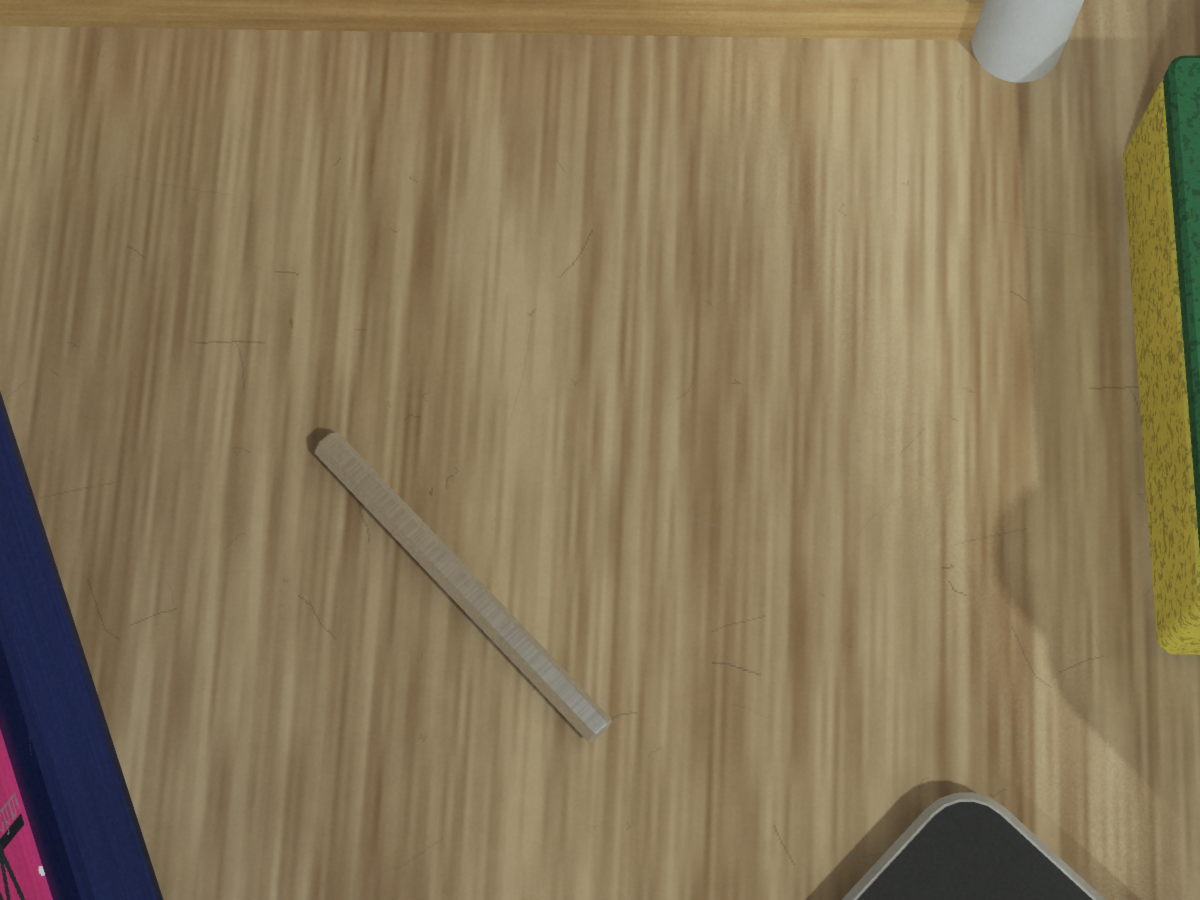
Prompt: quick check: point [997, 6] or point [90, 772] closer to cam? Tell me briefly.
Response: Point [90, 772], by the look of it.

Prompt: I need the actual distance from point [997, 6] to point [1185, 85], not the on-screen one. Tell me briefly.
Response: Estimated: 4.4 centimetres.

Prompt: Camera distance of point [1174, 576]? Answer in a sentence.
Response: The camera is 44.0 centimetres from point [1174, 576].

